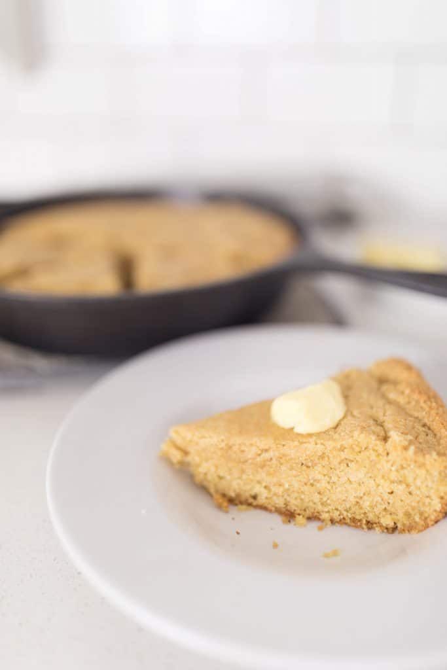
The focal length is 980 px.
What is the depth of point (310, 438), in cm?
34.6
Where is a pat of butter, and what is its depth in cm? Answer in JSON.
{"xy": [309, 408], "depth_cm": 35.0}
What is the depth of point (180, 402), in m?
0.384
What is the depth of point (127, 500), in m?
0.337
